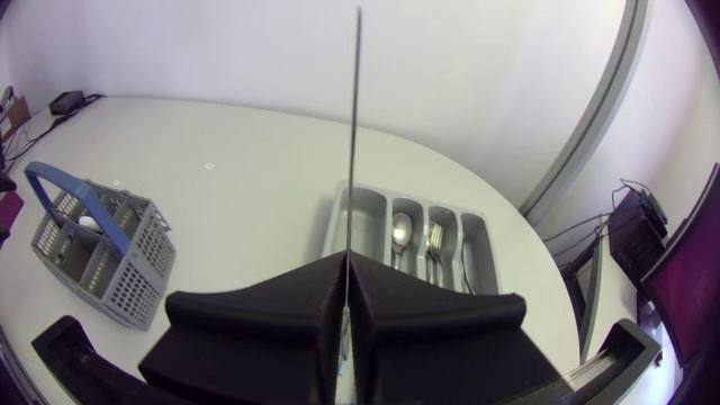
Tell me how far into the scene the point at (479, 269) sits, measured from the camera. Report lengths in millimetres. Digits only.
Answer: 390
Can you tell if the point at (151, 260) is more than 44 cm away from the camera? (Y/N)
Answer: N
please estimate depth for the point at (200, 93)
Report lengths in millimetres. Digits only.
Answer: 649
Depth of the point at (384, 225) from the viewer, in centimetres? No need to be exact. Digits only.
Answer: 39
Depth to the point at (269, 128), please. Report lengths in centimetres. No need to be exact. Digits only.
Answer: 60
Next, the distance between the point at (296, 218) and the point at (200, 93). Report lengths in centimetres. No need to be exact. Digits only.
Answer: 55
